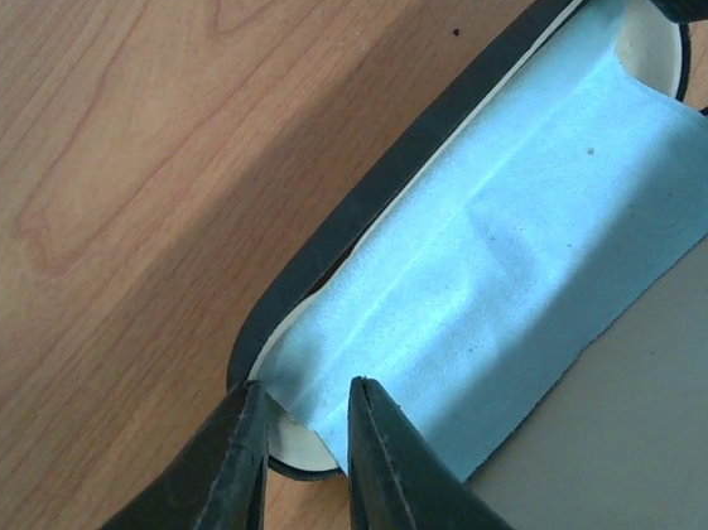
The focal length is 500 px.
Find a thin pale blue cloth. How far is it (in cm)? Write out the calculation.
Pixel: (566, 197)
Endpoints: (327, 445), (666, 97)
Apparent span = sqrt((666 - 327)^2 + (445 - 97)^2) = 486 px
Actual span ≈ 13.2 cm
Depth = focal length * actual span / apparent span = 500 * 13.2 / 486 = 13.6 cm
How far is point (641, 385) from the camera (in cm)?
11.0
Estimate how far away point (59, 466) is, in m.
0.133
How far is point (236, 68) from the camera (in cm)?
16.1
